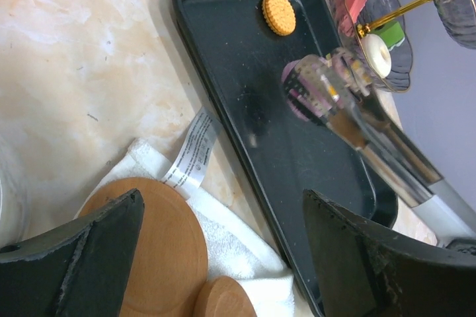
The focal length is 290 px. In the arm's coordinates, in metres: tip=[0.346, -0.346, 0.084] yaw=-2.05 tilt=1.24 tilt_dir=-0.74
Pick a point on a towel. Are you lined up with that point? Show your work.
Towel: pixel (244, 260)
Spot straight below the gripper: (172, 205)
Error right in the image ≈ 0.069 m
Error up in the image ≈ -0.037 m
Image right, in the arm's axes = (cos(yaw), sin(yaw)) = (cos(-2.05), sin(-2.05)) = (-0.461, -0.887)
Image up, in the arm's axes = (-sin(yaw), cos(yaw)) = (0.887, -0.461)
Move = error right · image right + error up · image up = 0.069 · (-0.461, -0.887) + (-0.037) · (0.887, -0.461) = (-0.065, -0.044) m
Goal = tip + move = (0.346, -0.346) + (-0.065, -0.044) = (0.281, -0.390) m
Distance to move = √((-0.065)² + (-0.044)²) = 0.078 m
Lined up (within 0.02 m)? 0.078 ≥ 0.02, so no
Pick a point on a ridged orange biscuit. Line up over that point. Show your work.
Ridged orange biscuit: pixel (283, 18)
Spot straight below the gripper: (172, 205)
Error right in the image ≈ 0.120 m
Error up in the image ≈ 0.216 m
Image right, in the arm's axes = (cos(yaw), sin(yaw)) = (cos(-2.05), sin(-2.05)) = (-0.461, -0.887)
Image up, in the arm's axes = (-sin(yaw), cos(yaw)) = (0.887, -0.461)
Move = error right · image right + error up · image up = 0.120 · (-0.461, -0.887) + 0.216 · (0.887, -0.461) = (0.136, -0.206) m
Goal = tip + move = (0.346, -0.346) + (0.136, -0.206) = (0.482, -0.552) m
Distance to move = √(0.136² + (-0.206)²) = 0.247 m
Lined up before the move (within 0.02 m)? 0.247 ≥ 0.02, so no
